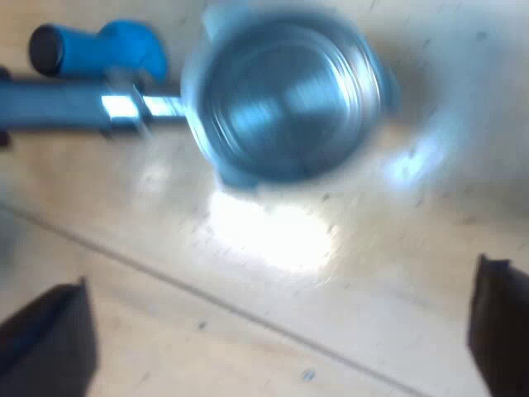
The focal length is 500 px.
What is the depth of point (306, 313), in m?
0.28
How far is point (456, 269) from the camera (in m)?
0.26
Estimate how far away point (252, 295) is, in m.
0.29
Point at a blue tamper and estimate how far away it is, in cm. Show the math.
Location: (99, 48)
Endpoints: (29, 45), (164, 51)
Size in pixels = √((164 - 29)² + (51 - 45)²) = 135 px
Real size ≈ 7.2 cm
Depth = focal length × real size / size in pixels = 500 × 7.2 / 135 = 26.7 cm
